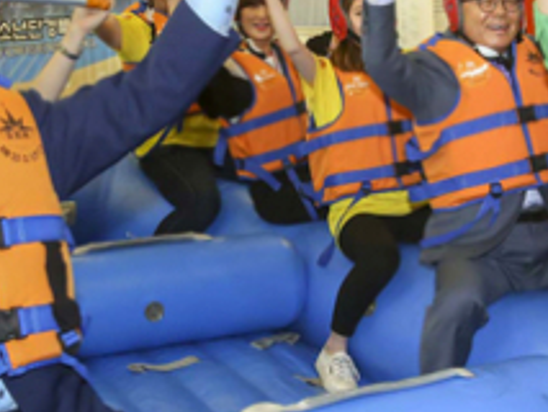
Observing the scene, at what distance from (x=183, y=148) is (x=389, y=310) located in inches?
65.2

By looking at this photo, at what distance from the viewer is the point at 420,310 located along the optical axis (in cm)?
266

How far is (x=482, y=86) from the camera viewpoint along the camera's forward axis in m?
2.70

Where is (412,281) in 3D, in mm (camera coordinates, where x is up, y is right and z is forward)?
(-210, 387, 2753)

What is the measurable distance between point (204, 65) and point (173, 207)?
7.84ft

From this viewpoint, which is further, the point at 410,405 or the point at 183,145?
the point at 183,145

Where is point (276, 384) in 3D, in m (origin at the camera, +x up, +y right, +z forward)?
(-0.51, 0.01, 2.88)

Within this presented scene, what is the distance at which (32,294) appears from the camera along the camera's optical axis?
1504mm

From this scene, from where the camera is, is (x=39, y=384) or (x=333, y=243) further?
(x=333, y=243)

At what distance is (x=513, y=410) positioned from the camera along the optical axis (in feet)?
6.14

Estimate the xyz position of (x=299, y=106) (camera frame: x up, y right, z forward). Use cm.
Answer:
(38, 10, 386)

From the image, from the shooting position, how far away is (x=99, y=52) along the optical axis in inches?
263

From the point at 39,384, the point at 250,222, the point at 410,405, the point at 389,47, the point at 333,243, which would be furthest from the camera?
the point at 250,222

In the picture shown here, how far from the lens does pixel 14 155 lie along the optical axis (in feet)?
5.06

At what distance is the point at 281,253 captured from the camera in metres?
3.19

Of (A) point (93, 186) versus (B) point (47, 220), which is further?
(A) point (93, 186)

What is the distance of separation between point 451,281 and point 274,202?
1.44 m

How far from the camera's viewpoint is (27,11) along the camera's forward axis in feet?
19.2

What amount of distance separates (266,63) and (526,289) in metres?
1.66

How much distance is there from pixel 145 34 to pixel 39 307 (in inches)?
104

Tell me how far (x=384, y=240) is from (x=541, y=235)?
474 millimetres

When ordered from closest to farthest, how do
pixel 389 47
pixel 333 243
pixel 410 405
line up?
pixel 410 405 → pixel 389 47 → pixel 333 243

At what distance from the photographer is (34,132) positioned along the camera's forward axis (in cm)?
161
